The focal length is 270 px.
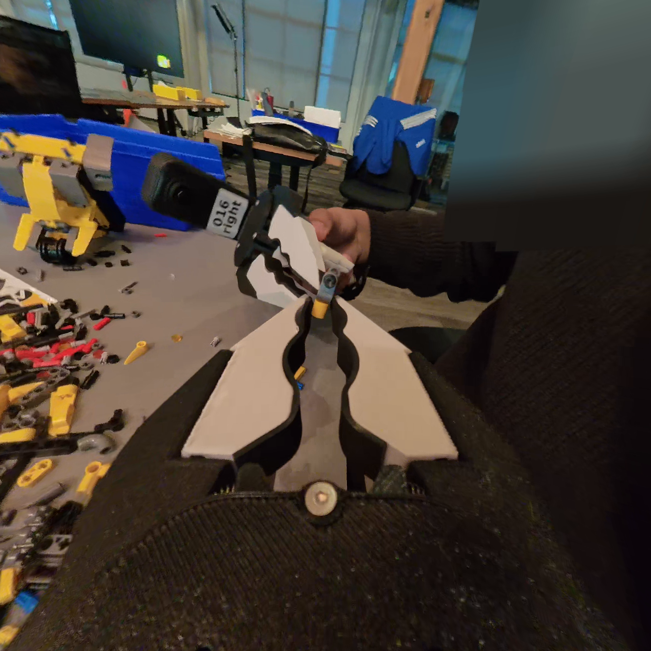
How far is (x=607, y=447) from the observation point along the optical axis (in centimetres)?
15.3

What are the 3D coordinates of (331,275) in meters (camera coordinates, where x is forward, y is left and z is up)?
(0.134, -0.003, 0.024)

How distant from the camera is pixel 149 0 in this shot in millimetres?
3986

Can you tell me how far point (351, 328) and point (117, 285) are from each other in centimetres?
31.9

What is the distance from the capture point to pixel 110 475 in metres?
0.065

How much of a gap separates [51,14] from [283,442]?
27.802 ft

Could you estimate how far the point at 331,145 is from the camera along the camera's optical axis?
1.620m

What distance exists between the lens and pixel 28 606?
0.390ft

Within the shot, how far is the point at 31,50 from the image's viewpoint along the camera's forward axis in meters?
1.334

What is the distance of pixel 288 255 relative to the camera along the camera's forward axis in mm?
176

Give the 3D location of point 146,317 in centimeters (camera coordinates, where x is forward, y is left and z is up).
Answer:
(27.8, 18.2, 0.8)

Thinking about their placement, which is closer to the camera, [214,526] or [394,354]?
[214,526]

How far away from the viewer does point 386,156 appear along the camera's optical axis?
2015mm

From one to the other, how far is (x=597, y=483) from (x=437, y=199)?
17.182ft

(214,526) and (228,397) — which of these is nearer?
(214,526)

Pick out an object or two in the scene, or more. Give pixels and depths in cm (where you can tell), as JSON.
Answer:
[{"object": "blue bin", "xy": [157, 147]}, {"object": "yellow model", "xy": [53, 197], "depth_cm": 28.8}, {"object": "grey table", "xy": [197, 281], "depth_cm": 34.3}, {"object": "grey connector", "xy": [329, 281], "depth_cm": 13.5}]

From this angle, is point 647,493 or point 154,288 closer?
point 647,493

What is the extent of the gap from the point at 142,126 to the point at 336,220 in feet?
10.500
